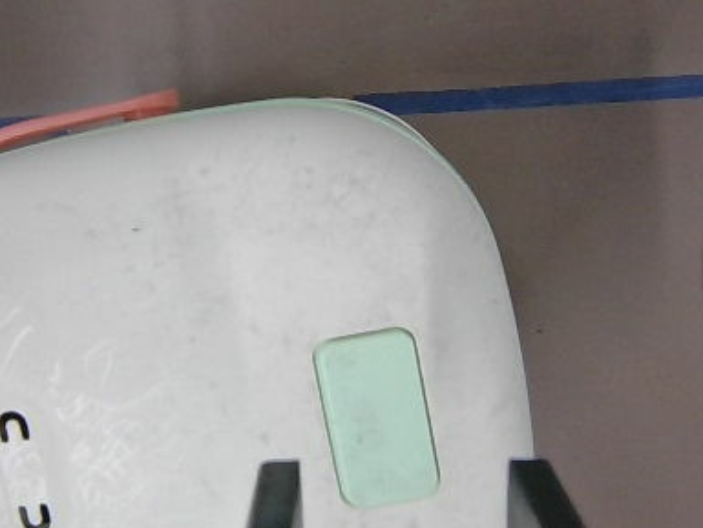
Input: What's the camera depth reading for the button located at (375, 419)?
Output: Roughly 21.6cm.
Input: Guess how far point (605, 497) is from the lens.
Output: Roughly 41.6cm.
Input: What depth would a depth sensor at the camera report for point (461, 466)?
Output: Roughly 22.2cm.
Input: What is the distance between point (92, 461) and point (433, 159), measured point to point?
Output: Roughly 11.8cm.
